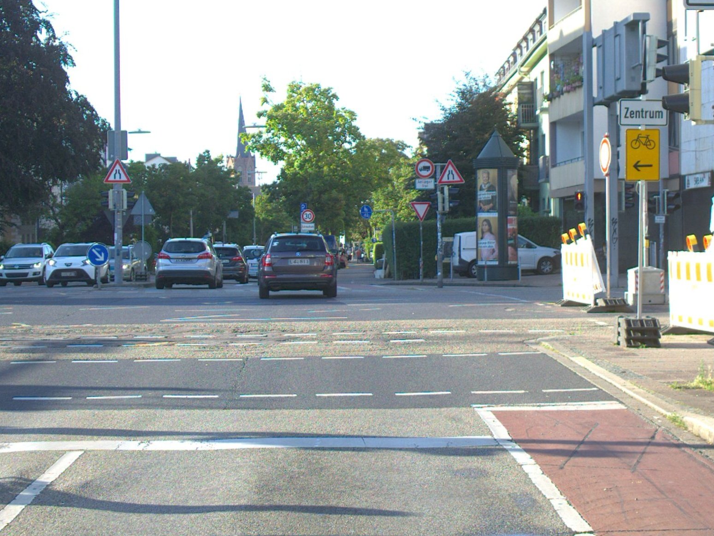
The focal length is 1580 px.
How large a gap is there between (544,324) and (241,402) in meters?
10.3

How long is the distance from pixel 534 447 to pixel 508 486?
1.73 meters

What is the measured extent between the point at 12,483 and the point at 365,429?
11.1 ft

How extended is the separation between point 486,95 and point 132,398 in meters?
62.9

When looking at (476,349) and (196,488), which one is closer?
(196,488)

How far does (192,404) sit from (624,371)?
4.78 meters

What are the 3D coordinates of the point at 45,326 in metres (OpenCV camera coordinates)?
(-4.69, 0.88, 23.74)

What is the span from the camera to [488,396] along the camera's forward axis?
566 inches

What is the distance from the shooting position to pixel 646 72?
40857 mm

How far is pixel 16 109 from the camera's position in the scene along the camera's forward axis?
78377mm

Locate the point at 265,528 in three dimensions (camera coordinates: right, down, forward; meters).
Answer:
(-0.47, 1.33, 8.11)

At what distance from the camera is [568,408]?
13.4 metres

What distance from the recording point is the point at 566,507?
8714 millimetres

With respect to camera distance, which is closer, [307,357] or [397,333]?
[307,357]

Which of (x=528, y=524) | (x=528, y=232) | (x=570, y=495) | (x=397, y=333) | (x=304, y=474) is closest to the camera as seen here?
(x=528, y=524)

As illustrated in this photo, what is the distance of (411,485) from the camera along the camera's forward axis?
9.60 metres

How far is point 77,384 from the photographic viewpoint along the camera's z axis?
15.6m

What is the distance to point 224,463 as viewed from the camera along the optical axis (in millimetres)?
10428

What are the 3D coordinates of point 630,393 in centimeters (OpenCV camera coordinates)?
(250, 114, 1448)

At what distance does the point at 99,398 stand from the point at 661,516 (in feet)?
22.9

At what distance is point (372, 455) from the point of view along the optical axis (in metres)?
10.7

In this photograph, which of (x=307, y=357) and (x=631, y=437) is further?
(x=307, y=357)

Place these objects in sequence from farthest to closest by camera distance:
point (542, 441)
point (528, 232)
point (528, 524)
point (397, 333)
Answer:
point (528, 232) > point (397, 333) > point (542, 441) > point (528, 524)
